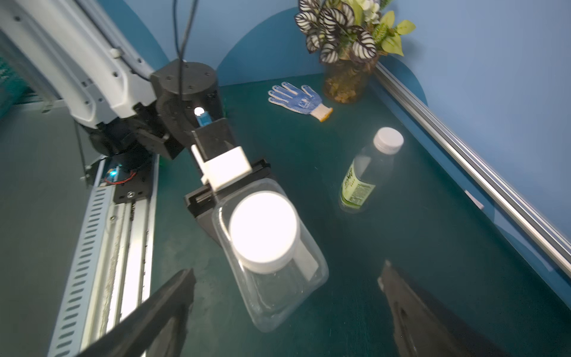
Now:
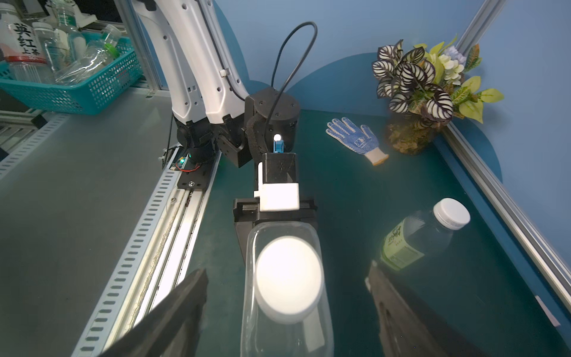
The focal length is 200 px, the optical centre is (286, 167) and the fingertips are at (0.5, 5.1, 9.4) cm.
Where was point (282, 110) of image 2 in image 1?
[195, 81]
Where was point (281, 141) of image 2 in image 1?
[205, 113]
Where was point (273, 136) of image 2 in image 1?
[193, 111]
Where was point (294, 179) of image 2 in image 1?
[234, 143]
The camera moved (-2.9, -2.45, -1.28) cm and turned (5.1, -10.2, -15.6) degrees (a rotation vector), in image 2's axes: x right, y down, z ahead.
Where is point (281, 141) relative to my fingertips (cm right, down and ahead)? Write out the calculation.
Same point in image 1: (205, 113)
Lens distortion: small, but non-square pixels can throw off triangulation
Depth by eye ~ 25.3 cm
Right of the camera ~ -0.6 cm
Down from the camera ~ -3.1 cm
Offset = (right, down, depth) - fingertips = (-0.6, -3.1, 25.3) - (0.5, 5.1, 9.4) = (-1.1, -8.2, 15.9) cm
Is that point where the fingertips would close? no
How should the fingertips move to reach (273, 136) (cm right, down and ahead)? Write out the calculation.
Same point in image 1: (193, 111)
Lens distortion: small
Without the rotation = (193, 111) rotated by (-5.1, 10.2, 15.6) degrees = (249, 116)
Parallax in x = 249 - 273 = -24 px
Pixels from centre = 249 - 286 = -37 px
Depth = (focal length * move right - pixels from centre * move ahead) / parallax = (200 * (-2.9) - (-37) * (-1.28)) / (-24) = (-580 - 47.36) / (-24) = -627.36 / (-24) = 26.1 cm
Right of the camera ~ -1.6 cm
Down from the camera ~ -3.7 cm
Offset = (right, down, depth) - fingertips = (-1.6, -3.7, 26.1) - (0.5, 5.1, 9.4) = (-2.1, -8.8, 16.7) cm
Is that point where the fingertips would close? no
